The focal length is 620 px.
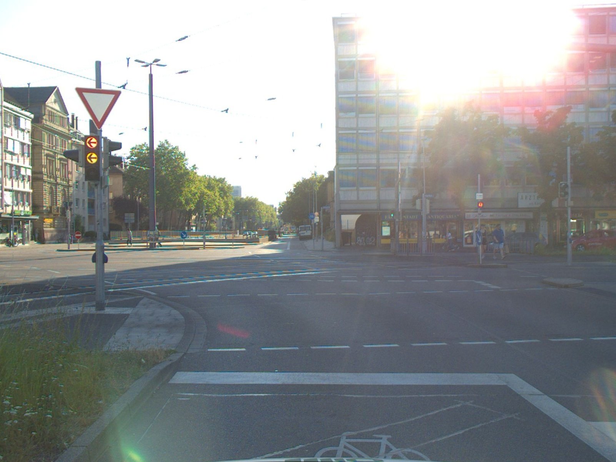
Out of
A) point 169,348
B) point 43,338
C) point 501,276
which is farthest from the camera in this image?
point 501,276

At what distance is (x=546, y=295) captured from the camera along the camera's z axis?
47.8ft

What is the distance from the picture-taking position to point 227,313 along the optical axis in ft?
37.4

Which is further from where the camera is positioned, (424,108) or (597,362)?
(424,108)

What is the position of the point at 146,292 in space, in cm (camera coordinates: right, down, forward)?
(-398, 143, 1530)

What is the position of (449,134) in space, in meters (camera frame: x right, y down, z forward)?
(11.56, -7.49, 50.67)

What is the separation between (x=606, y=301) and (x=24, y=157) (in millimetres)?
79078

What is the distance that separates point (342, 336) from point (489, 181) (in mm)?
45584

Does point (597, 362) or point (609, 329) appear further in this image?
point (609, 329)

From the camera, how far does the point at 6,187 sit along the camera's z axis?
7336 cm

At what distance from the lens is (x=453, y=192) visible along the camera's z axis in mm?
54785

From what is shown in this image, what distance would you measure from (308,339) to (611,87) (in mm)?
53789

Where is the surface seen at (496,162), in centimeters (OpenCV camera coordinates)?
(1447, -504, 4799)

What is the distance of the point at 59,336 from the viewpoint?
20.2 feet

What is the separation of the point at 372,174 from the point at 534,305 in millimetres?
42893

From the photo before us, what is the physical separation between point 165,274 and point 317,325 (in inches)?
519

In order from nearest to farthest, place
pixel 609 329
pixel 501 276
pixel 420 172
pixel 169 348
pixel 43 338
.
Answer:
pixel 43 338 < pixel 169 348 < pixel 609 329 < pixel 501 276 < pixel 420 172

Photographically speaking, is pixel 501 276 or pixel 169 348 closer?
pixel 169 348

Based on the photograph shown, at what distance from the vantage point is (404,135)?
180 ft

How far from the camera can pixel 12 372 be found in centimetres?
501

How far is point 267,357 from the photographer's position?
7628 mm

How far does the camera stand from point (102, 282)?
18352 millimetres

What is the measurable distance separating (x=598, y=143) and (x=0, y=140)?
62.7 meters
